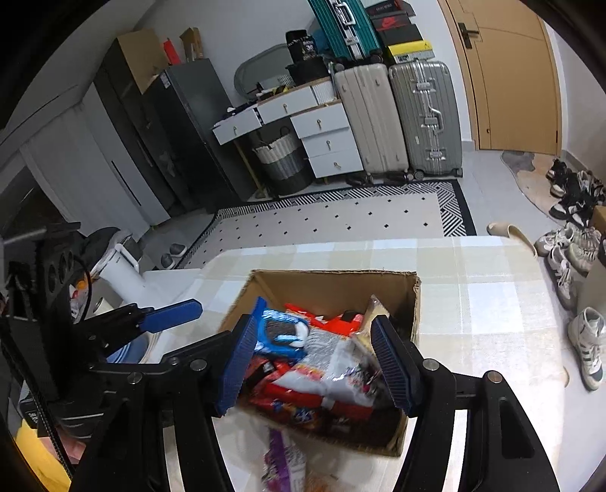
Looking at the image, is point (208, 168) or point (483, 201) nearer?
point (483, 201)

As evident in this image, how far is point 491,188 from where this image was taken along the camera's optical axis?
1116mm

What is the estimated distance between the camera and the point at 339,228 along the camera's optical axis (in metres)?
1.363

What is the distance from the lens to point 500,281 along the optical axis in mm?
264

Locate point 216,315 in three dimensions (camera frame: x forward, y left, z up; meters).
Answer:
(0.433, 0.197, -0.107)

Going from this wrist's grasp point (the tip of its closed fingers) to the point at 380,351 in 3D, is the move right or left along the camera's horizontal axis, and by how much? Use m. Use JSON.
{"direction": "right", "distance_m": 0.031}

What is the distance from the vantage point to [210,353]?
0.270ft

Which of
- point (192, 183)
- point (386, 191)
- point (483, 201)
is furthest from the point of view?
point (192, 183)

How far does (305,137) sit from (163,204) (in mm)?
2283

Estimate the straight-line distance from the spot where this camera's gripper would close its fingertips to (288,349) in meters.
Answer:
0.101

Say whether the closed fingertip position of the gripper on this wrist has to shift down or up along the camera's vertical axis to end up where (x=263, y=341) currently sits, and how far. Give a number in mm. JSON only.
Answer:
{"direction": "down", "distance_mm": 43}

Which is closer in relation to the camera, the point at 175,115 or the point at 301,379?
the point at 301,379

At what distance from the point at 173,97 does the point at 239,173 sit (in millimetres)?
1008

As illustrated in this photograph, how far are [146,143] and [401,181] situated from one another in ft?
8.672

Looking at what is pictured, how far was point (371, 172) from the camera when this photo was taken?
4.977 feet

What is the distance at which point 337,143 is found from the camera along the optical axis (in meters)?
1.441

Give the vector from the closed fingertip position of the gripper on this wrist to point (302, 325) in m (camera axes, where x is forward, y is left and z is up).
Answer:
(0.109, 0.013, -0.030)

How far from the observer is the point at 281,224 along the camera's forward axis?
5.337 ft

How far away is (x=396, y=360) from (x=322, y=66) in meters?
1.644

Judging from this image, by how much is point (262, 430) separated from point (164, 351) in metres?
0.315

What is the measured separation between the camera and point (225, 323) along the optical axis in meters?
0.256

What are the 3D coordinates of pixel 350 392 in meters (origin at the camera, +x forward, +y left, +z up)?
(0.171, -0.030, -0.108)

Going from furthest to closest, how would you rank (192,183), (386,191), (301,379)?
(192,183) → (386,191) → (301,379)

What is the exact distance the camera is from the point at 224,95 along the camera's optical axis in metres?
1.685

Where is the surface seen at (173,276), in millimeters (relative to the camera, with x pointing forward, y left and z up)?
(810, 564, -56)

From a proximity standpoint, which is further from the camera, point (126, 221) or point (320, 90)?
point (126, 221)

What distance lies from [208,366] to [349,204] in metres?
1.528
